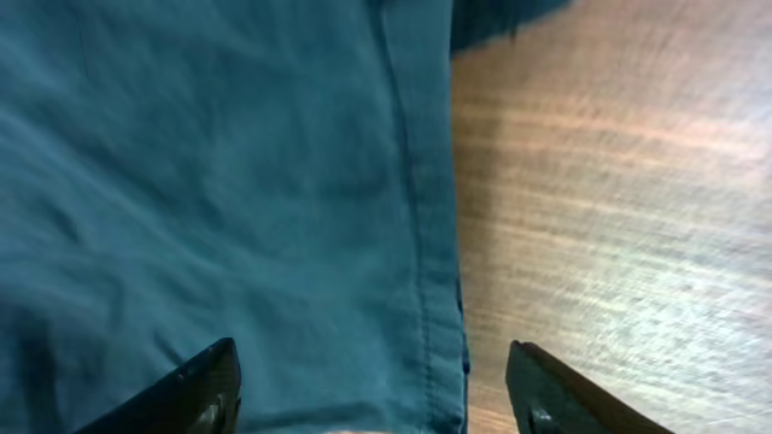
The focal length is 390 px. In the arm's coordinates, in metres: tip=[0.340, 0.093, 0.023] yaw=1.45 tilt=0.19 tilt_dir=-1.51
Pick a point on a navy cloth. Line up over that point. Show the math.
Navy cloth: at (229, 209)
Going straight down, the gripper lands at: (403, 275)
Error right in the image ≈ -0.060 m
Error up in the image ≈ 0.017 m
Image right, in the arm's axes = (cos(yaw), sin(yaw)) = (cos(1.45), sin(1.45)) = (0.121, 0.993)
Image up, in the arm's axes = (-sin(yaw), cos(yaw)) = (-0.993, 0.121)
Move = error right × image right + error up × image up = -0.060 × (0.121, 0.993) + 0.017 × (-0.993, 0.121) = (-0.024, -0.058) m
New position = tip + move = (0.340, 0.093) + (-0.024, -0.058) = (0.316, 0.035) m
Length of the move = √((-0.024)² + (-0.058)²) = 0.063 m
Already lined up (within 0.02 m)? 0.063 ≥ 0.02, so no
